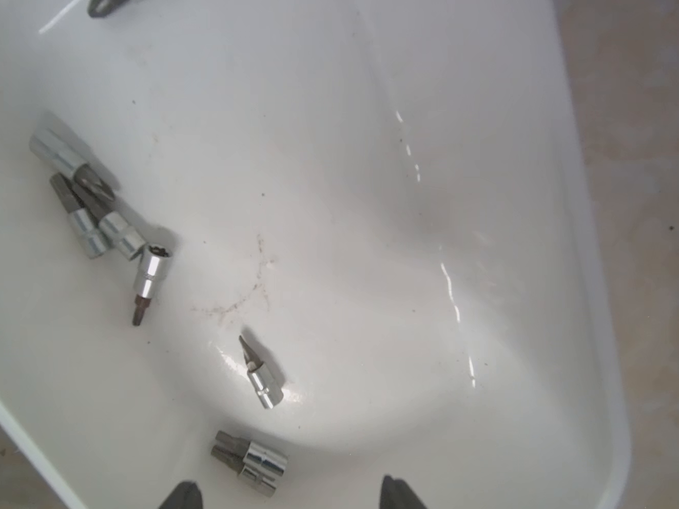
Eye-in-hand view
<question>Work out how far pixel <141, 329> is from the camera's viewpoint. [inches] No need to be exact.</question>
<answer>6 inches.</answer>
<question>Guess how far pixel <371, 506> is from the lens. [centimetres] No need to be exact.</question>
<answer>18 centimetres.</answer>
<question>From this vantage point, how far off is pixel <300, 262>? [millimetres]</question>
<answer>151 millimetres.</answer>
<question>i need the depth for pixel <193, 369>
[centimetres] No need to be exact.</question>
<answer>16 centimetres.</answer>
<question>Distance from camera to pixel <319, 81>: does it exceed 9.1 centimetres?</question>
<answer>Yes.</answer>
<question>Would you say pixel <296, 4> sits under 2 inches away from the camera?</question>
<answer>No.</answer>
